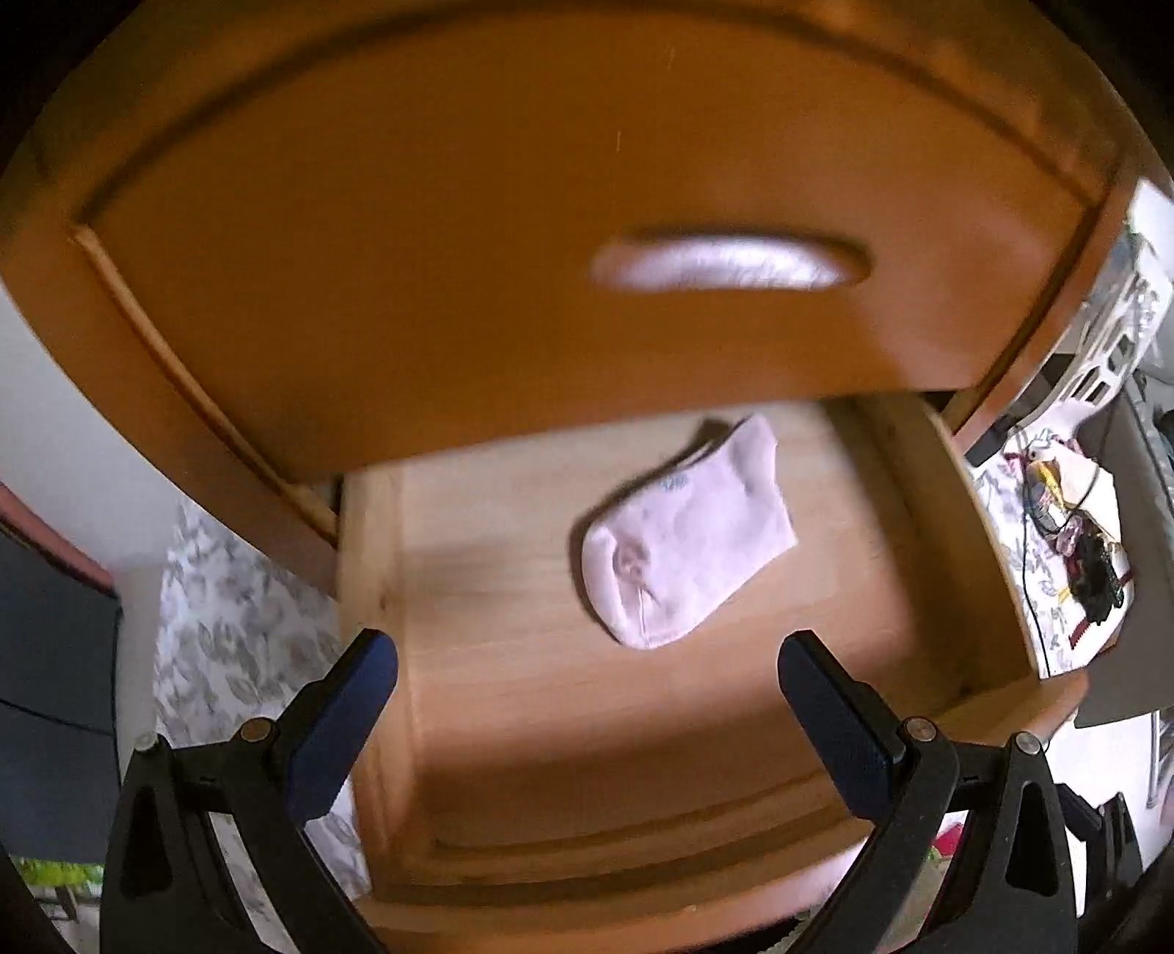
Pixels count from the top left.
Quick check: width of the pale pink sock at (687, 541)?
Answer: about 3.3 inches
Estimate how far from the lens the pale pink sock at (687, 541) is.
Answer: about 9.8 inches
